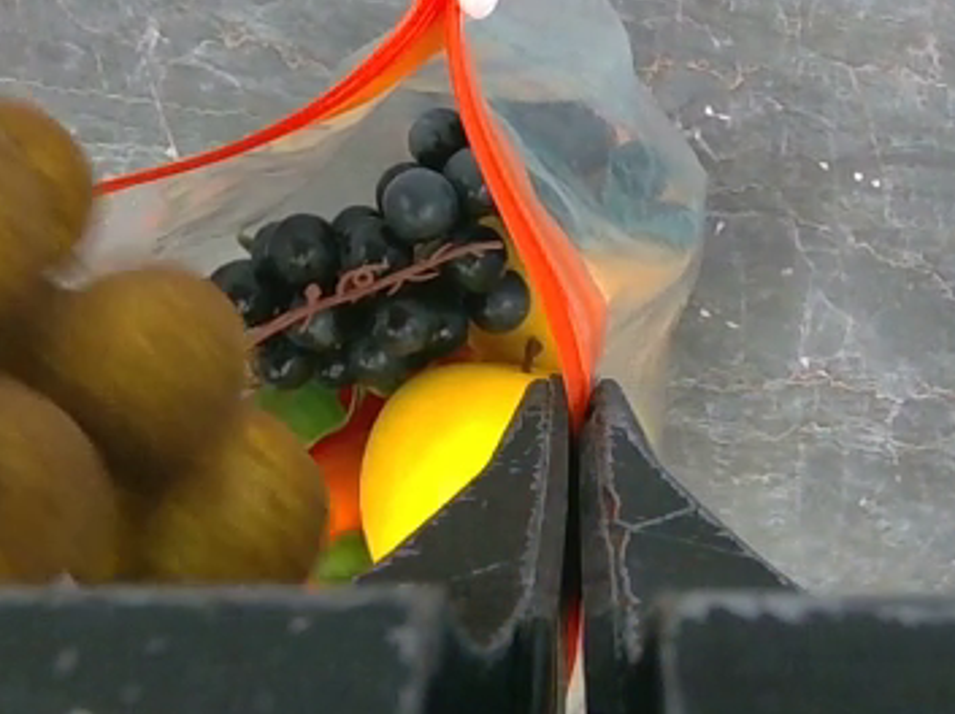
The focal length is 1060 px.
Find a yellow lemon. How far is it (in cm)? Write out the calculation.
Pixel: (442, 447)
Edges: (366, 539), (483, 364)
Span in the image = sqrt((483 - 366)^2 + (539 - 364)^2) = 211 px
Physical span ≈ 5.3 cm
Distance = focal length * physical span / span in the image = 1060 * 5.3 / 211 = 26.6 cm
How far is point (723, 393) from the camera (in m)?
0.386
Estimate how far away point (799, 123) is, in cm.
39.6
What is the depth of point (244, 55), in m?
0.385
